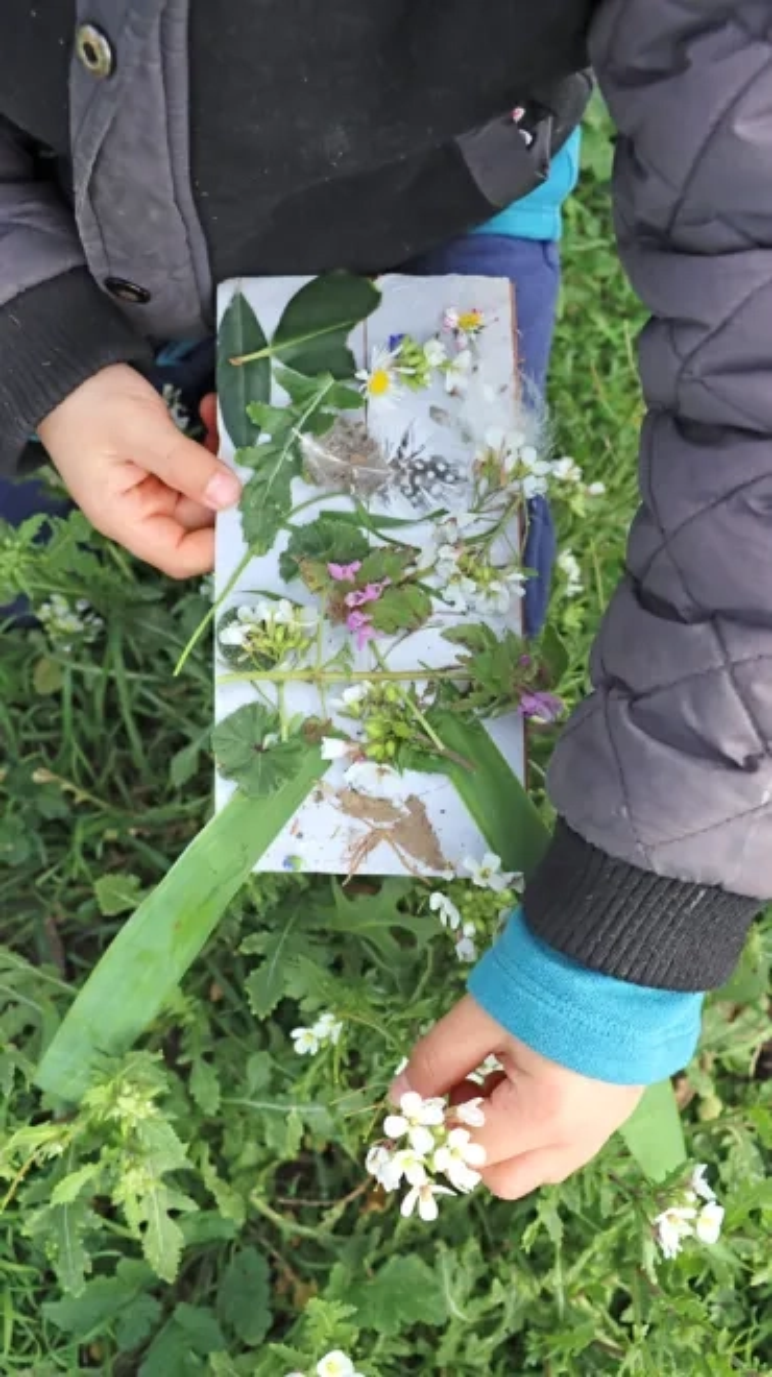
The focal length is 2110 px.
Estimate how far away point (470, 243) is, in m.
0.818
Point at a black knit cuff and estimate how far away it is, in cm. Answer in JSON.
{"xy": [635, 919], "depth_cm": 67.3}
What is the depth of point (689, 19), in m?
0.625
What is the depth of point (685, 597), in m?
0.656
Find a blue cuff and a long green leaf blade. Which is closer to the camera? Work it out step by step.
Blue cuff: pixel (585, 1012), depth ~ 68.1 cm
Long green leaf blade: pixel (170, 935), depth ~ 75.4 cm
Depths: 68.1 < 75.4
Closer to the camera: blue cuff
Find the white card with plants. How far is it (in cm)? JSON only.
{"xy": [378, 566], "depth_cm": 74.3}
